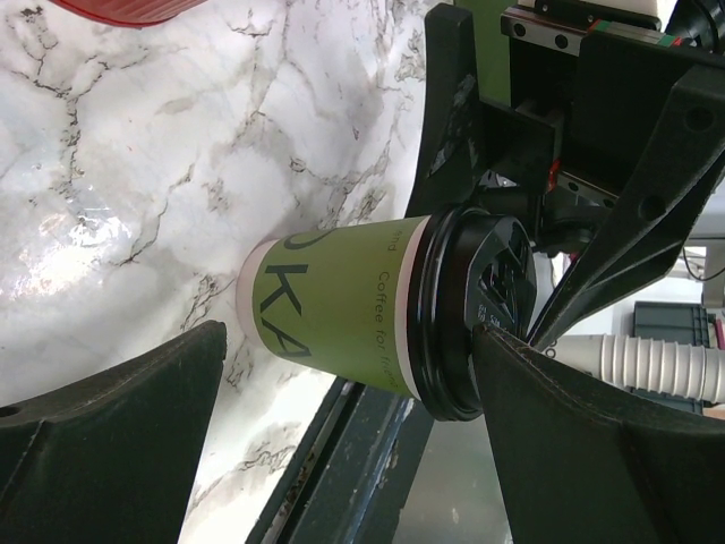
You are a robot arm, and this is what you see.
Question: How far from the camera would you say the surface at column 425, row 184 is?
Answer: 22.6 centimetres

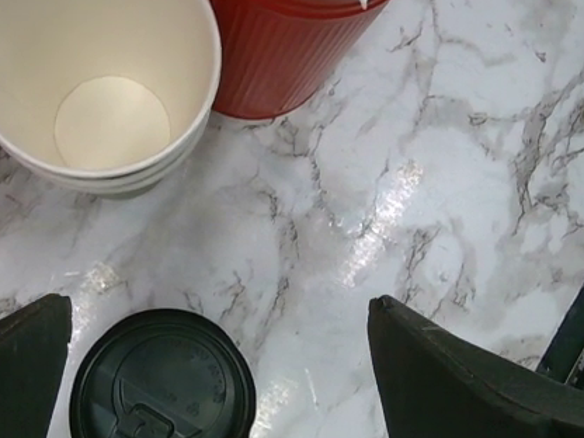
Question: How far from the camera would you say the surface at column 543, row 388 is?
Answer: 8.8 centimetres

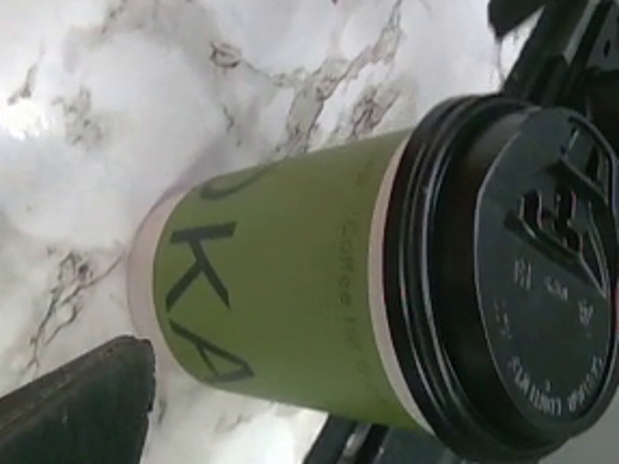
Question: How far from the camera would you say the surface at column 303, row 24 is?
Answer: 31.8 centimetres

